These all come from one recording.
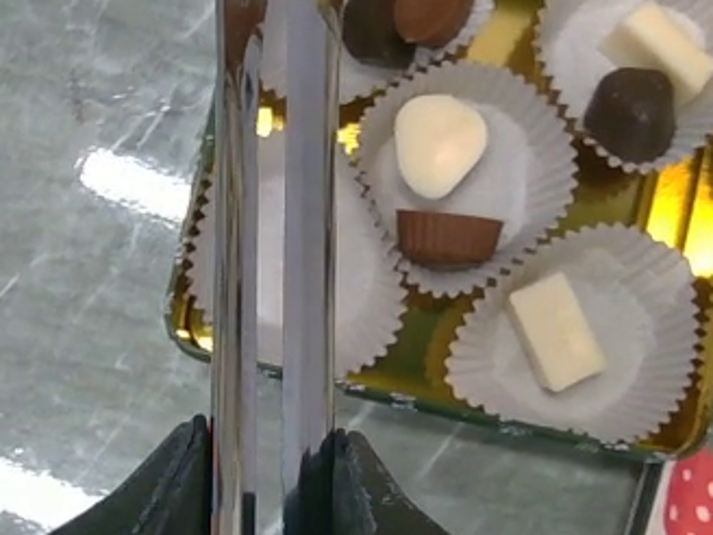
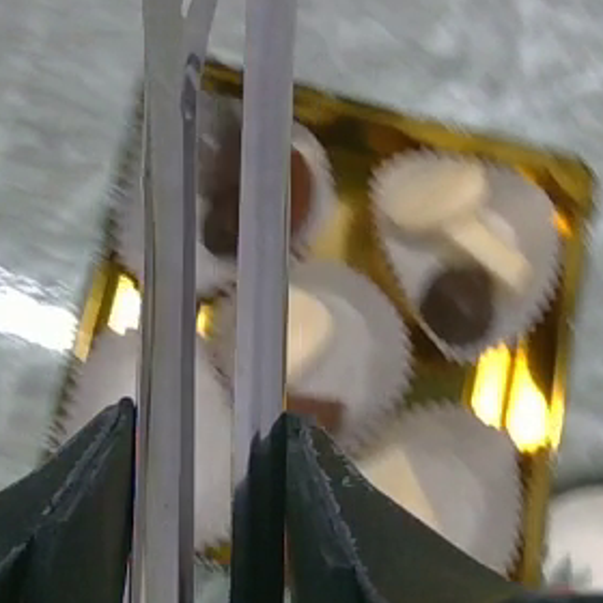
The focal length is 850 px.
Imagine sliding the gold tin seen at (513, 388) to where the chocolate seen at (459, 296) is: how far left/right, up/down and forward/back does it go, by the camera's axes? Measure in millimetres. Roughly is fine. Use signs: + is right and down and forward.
(-19, -35, 4)
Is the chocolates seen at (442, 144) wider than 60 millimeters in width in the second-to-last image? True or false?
False
